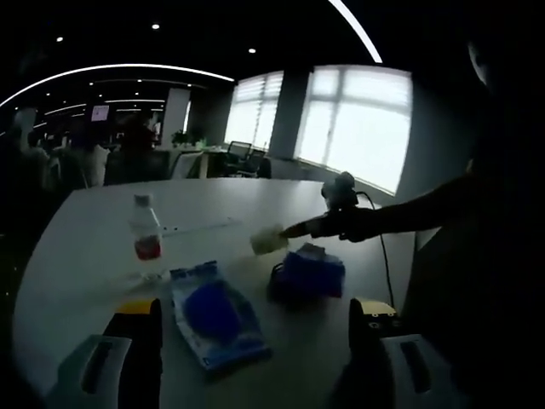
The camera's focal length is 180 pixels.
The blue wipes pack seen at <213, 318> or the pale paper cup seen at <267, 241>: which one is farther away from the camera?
pale paper cup
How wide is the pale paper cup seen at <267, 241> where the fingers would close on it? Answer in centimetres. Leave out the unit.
7.3
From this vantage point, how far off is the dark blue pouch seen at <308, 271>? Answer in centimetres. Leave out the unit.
33.4
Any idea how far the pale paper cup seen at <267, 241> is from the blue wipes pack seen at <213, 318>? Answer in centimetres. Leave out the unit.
21.6
